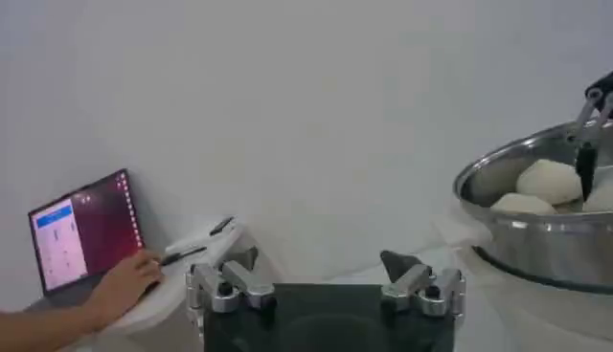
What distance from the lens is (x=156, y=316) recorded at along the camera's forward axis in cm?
47.9

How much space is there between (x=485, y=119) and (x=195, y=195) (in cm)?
68.4

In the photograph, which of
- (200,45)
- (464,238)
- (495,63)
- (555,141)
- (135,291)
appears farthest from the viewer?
(200,45)

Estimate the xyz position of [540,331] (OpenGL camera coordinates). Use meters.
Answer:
(0.253, -0.166, -0.336)

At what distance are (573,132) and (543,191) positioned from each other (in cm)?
13.5

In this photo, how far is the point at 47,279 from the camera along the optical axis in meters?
0.891

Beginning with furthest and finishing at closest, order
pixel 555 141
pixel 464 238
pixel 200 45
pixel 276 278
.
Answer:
pixel 276 278, pixel 200 45, pixel 555 141, pixel 464 238

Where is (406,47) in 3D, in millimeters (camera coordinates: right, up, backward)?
(204, 258, -630)

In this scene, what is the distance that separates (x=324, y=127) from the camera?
2.300 ft

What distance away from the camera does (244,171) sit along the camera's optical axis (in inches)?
30.01

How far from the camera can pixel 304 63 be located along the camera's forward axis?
67.7 centimetres

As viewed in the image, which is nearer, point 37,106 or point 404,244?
point 404,244

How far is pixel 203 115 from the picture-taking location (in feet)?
2.459

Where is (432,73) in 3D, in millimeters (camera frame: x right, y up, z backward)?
(257, 207, -632)

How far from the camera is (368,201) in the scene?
28.44 inches

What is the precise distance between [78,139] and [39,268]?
0.401 metres

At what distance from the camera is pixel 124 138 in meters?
0.808

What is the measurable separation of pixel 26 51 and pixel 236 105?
0.585 m

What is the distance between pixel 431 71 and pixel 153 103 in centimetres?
63.9

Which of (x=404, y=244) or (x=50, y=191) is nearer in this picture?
(x=404, y=244)

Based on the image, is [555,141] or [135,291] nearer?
[555,141]

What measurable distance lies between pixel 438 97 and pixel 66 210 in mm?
989

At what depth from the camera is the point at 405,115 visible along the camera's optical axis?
0.662 meters
